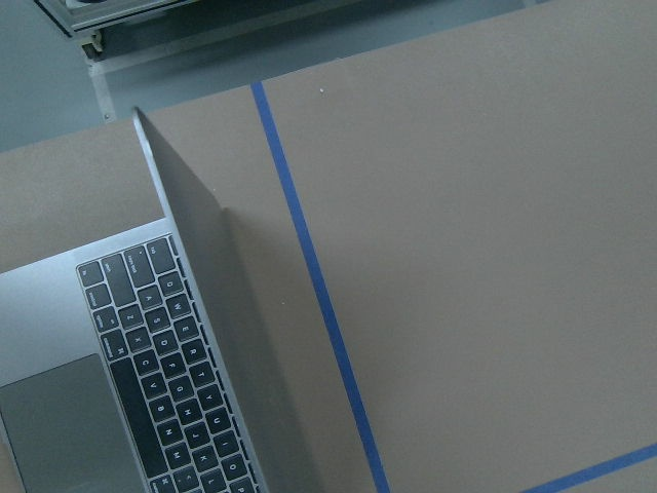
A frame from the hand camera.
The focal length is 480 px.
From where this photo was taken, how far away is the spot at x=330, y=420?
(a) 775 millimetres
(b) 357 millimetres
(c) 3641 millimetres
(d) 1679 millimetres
(b)
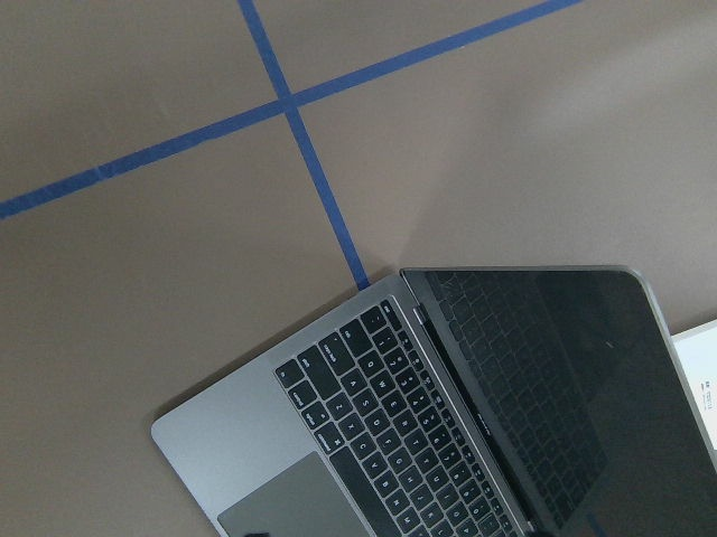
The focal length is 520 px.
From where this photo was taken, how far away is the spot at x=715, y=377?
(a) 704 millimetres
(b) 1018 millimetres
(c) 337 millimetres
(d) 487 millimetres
(d)
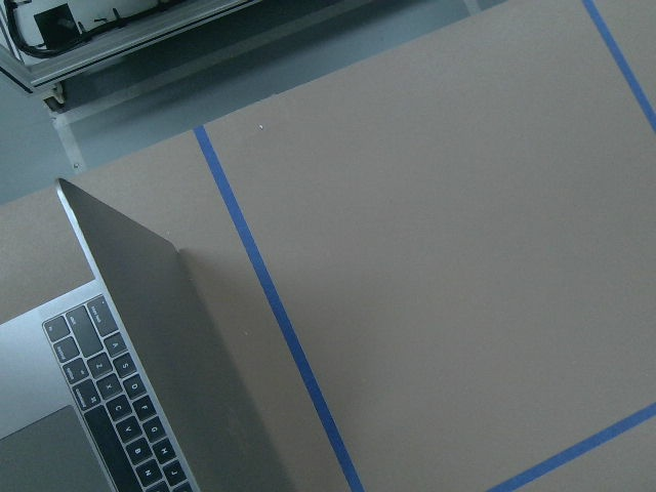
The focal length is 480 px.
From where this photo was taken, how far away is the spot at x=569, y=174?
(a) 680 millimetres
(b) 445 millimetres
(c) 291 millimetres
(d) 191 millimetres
(b)
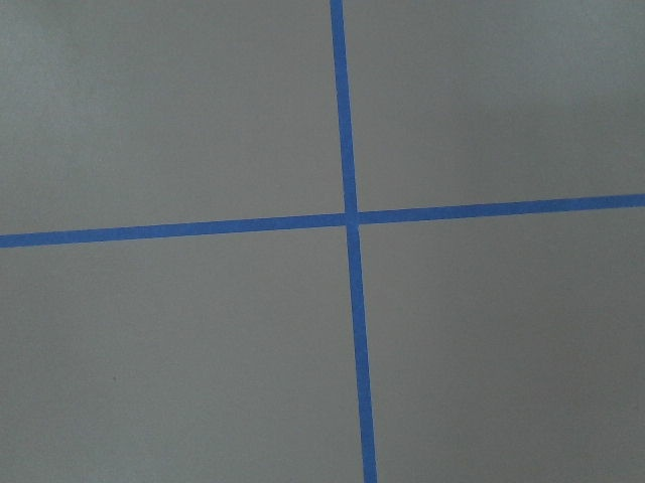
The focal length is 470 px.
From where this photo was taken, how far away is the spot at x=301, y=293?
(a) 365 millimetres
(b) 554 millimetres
(a)
